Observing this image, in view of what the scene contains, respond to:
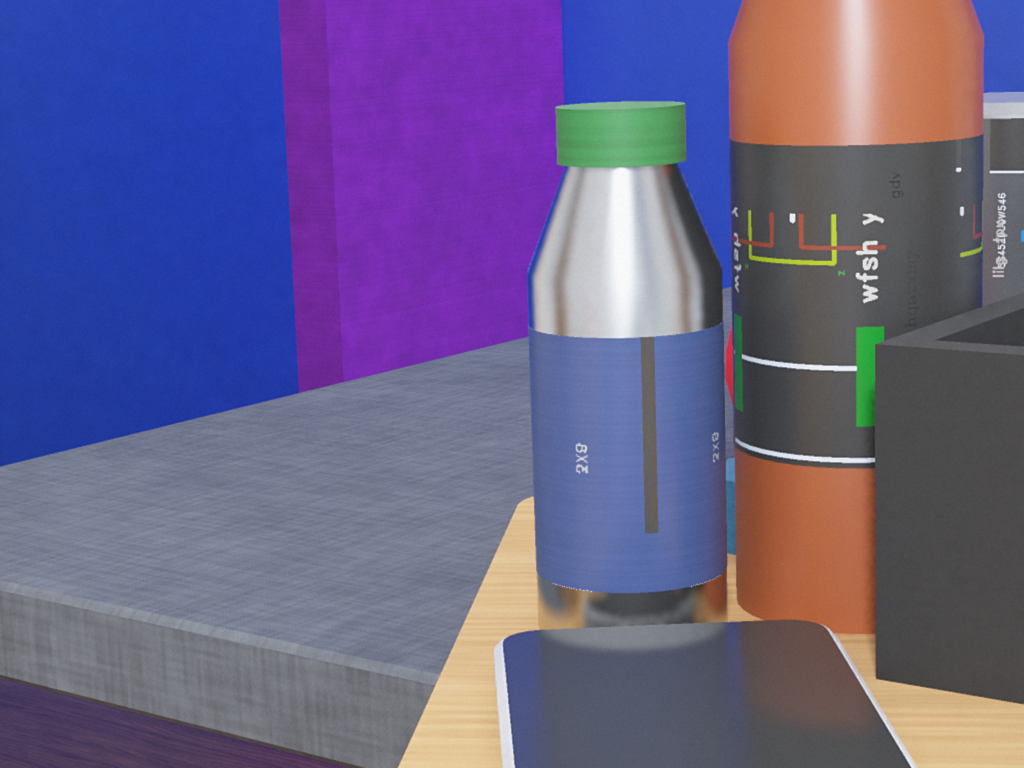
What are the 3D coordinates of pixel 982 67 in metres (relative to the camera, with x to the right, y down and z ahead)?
(0.110, -0.074, 0.501)

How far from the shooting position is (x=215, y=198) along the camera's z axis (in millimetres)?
3513

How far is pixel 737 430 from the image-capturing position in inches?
20.59

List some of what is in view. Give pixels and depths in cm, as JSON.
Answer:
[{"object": "bottle", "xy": [627, 380], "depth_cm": 48.4}]

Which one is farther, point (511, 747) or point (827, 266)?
point (827, 266)

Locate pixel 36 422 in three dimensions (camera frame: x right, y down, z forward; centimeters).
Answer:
(-80.8, 6.5, 364.6)

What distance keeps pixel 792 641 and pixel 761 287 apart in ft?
0.278

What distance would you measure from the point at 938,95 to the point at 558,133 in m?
0.087

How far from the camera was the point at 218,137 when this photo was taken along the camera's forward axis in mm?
3493

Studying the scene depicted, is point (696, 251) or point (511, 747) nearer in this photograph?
point (511, 747)

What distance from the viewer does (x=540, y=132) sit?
3107 millimetres

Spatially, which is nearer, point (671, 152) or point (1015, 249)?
point (671, 152)

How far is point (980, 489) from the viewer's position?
451 mm

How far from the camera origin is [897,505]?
1.519ft

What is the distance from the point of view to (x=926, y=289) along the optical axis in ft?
1.618

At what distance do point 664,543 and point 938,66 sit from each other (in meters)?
0.125

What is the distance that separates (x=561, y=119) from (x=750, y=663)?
130mm

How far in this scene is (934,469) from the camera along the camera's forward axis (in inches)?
17.97
